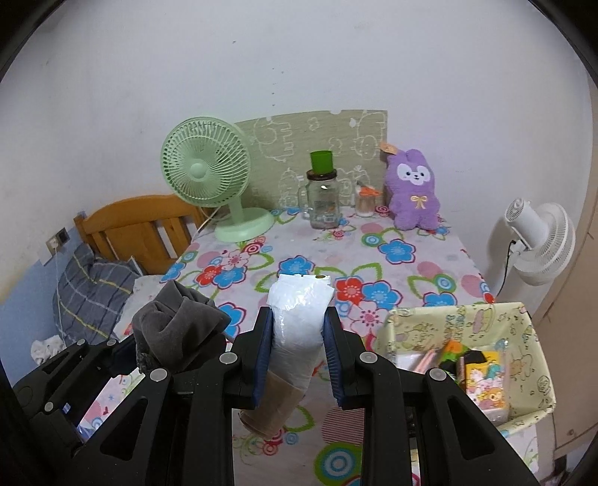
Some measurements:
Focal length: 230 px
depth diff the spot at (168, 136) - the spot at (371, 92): -76 mm
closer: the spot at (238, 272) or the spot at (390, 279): The spot at (390, 279)
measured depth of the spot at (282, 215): 662 mm
